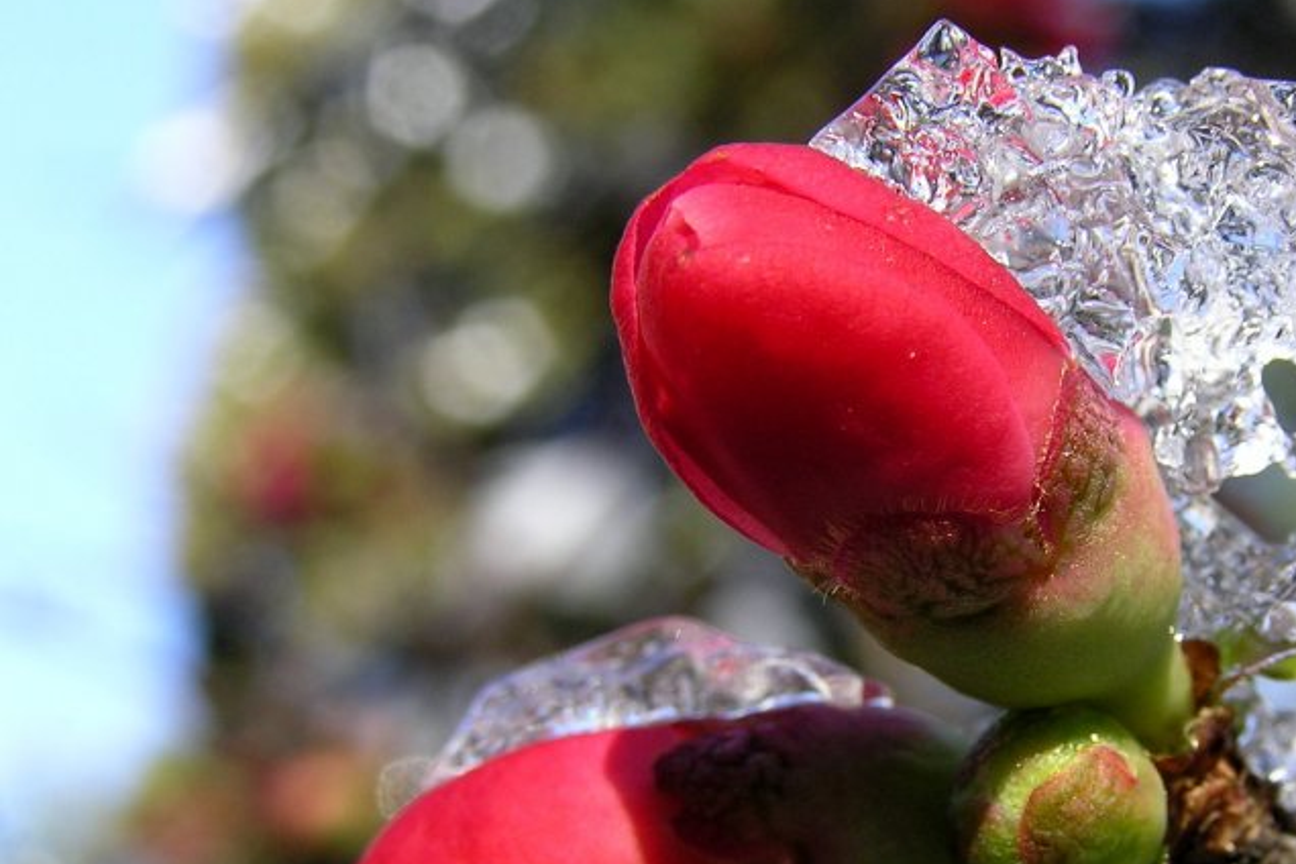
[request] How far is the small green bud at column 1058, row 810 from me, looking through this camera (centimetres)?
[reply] 6.1 cm
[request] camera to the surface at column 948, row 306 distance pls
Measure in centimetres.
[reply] 5.7 cm
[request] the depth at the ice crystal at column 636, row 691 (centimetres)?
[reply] 7.3 cm
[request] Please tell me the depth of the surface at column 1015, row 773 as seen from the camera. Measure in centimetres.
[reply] 6.3 cm
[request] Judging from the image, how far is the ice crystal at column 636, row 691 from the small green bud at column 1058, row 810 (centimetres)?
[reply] 1.6 cm
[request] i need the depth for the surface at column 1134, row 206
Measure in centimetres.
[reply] 6.3 cm
